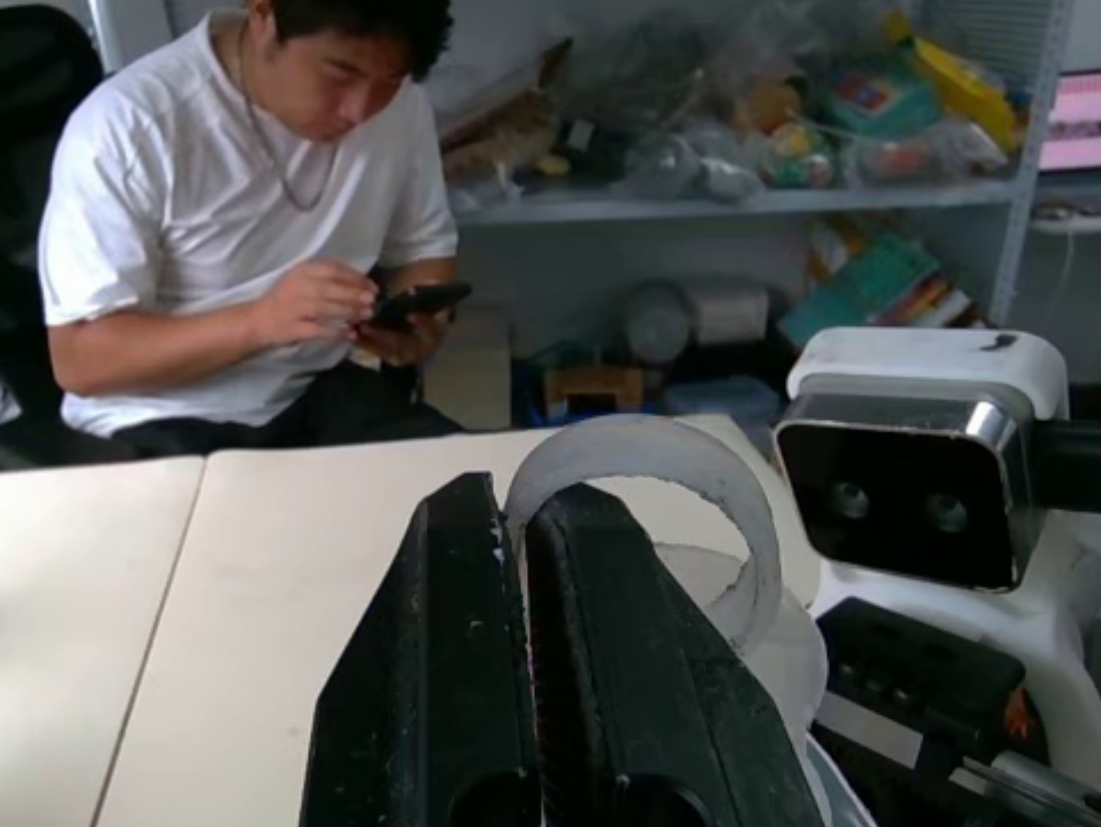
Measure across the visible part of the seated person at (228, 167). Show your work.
Real size ≈ 46.4 cm
Endpoints: (50, 172), (441, 162)
Apparent size = √((441 − 50)² + (172 − 162)²) = 391 px
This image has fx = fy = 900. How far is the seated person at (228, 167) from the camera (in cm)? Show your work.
Distance from the camera = focal length × real size / apparent size = 900 × 46.4 / 391 = 106.8 cm
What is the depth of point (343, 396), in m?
1.10
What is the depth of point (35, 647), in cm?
46.5
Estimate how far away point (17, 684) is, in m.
0.44
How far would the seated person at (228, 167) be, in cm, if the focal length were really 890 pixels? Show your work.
Distance from the camera = focal length × real size / apparent size = 890 × 46.4 / 391 = 105.6 cm
